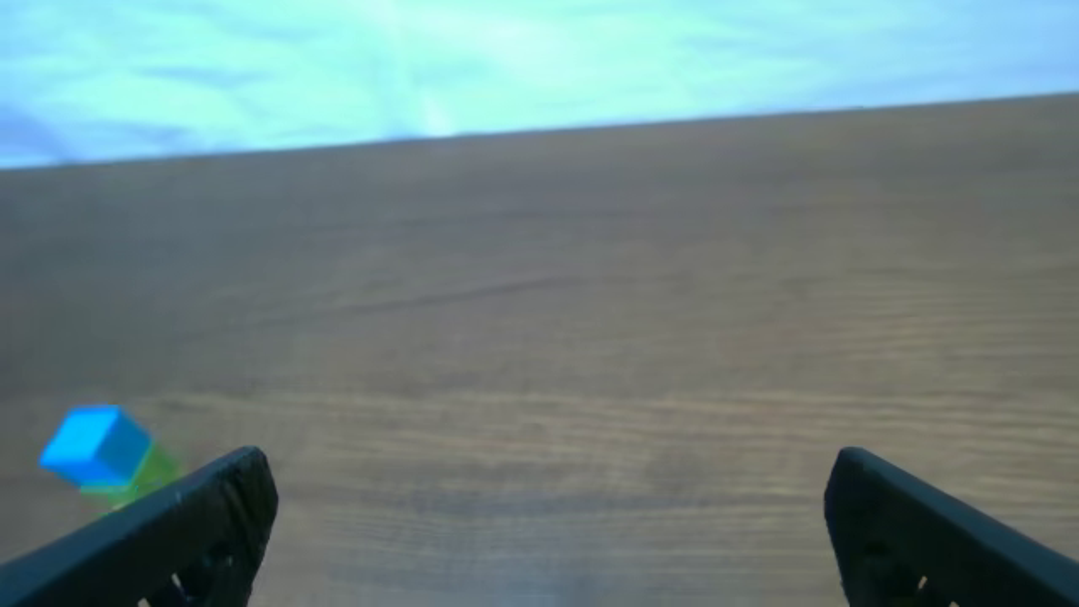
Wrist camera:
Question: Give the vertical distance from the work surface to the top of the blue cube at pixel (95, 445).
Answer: approx. 0.128m

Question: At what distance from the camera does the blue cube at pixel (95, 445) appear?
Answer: approx. 0.255m

